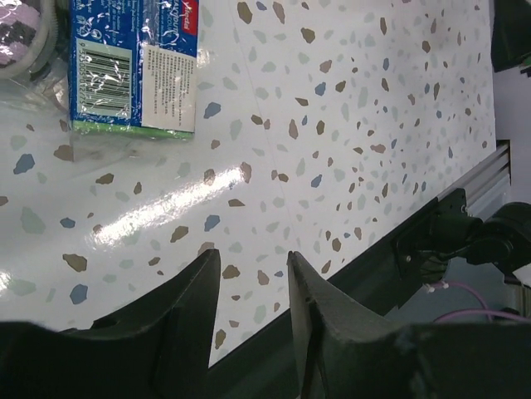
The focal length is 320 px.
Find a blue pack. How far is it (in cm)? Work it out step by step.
Pixel: (133, 46)
Edge pixels: (71, 66), (195, 69)
Size in pixels = sqrt((195 - 71)**2 + (69 - 66)**2) = 124 px
True size ~ 7.2 cm
Distance = focal length * true size / size in pixels = 320 * 7.2 / 124 = 18.6 cm
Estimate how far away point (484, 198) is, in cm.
61.7
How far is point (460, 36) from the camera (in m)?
0.506
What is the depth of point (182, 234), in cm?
29.1
